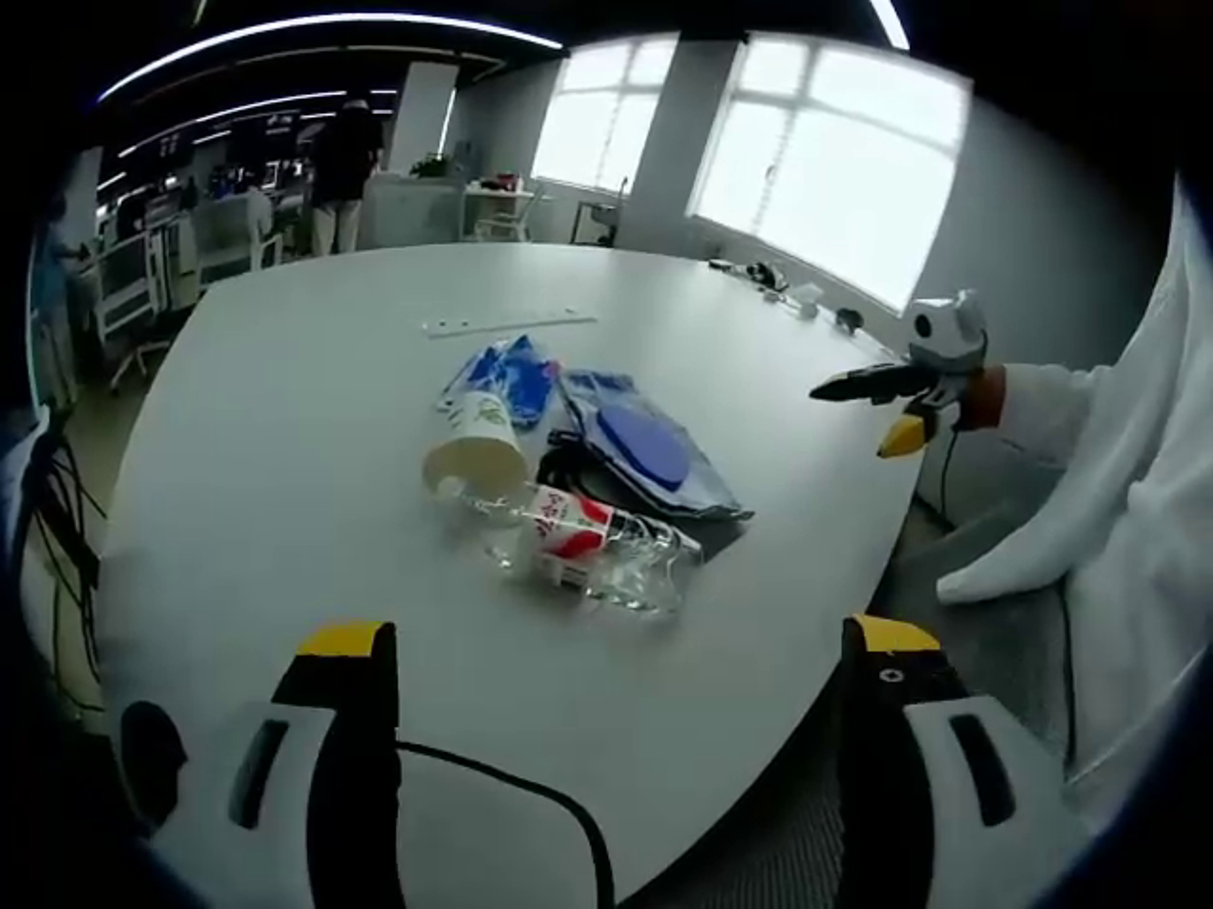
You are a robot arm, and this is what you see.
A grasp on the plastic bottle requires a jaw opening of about six centimetres.
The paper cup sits twenty-six centimetres from the camera.
